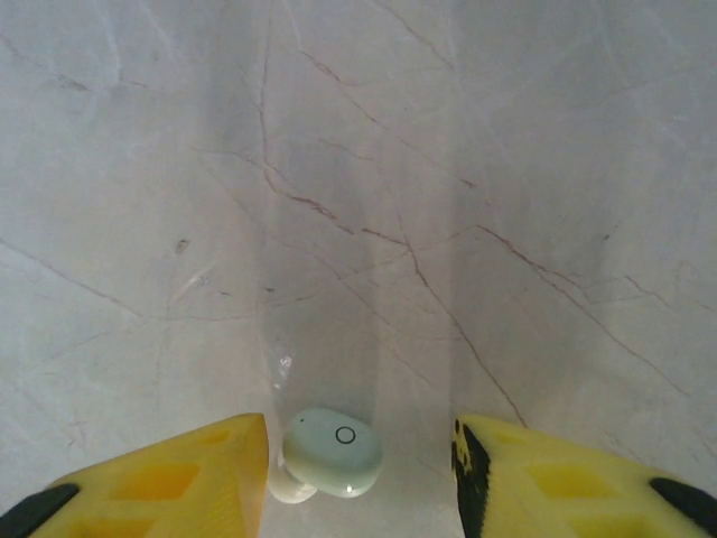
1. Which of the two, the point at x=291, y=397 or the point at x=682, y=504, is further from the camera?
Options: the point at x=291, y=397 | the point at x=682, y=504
the point at x=291, y=397
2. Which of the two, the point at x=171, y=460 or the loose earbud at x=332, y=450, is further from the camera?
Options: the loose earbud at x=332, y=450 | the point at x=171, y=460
the loose earbud at x=332, y=450
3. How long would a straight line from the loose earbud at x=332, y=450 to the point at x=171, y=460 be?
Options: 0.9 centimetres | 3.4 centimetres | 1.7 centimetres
3.4 centimetres
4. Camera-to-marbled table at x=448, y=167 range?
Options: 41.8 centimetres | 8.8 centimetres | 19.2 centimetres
8.8 centimetres
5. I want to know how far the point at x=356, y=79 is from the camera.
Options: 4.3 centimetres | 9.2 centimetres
9.2 centimetres
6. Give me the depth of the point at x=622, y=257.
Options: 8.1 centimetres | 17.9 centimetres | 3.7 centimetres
8.1 centimetres
